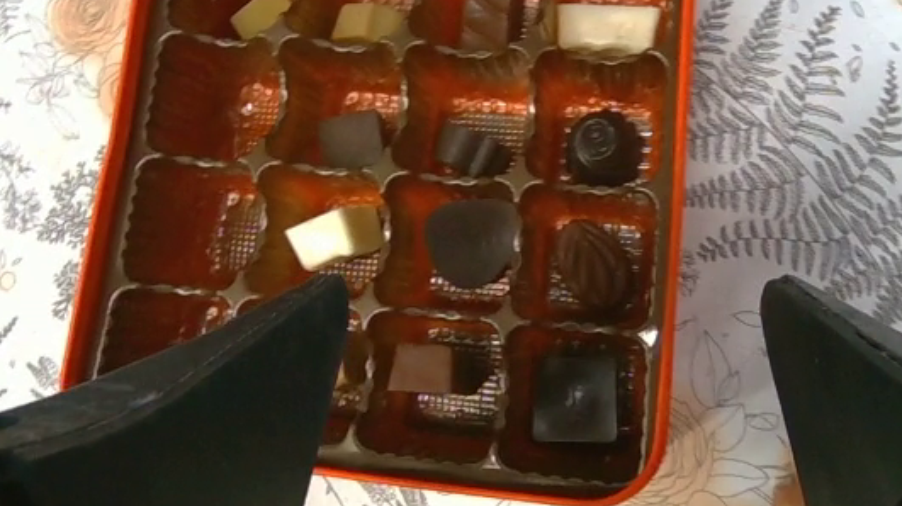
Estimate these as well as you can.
Q1. With y pointing up, when moving the mouse from the cream-white rectangular chocolate at pixel (597, 29) to the ridged round chocolate at pixel (593, 262), is the vertical offset negative or positive?
A1. negative

Q2. If rows were numbered upward starting from the bottom edge, which of the cream-white rectangular chocolate at pixel (597, 29) or the ridged round chocolate at pixel (593, 262) would be in a lower-numbered row?
A2. the ridged round chocolate

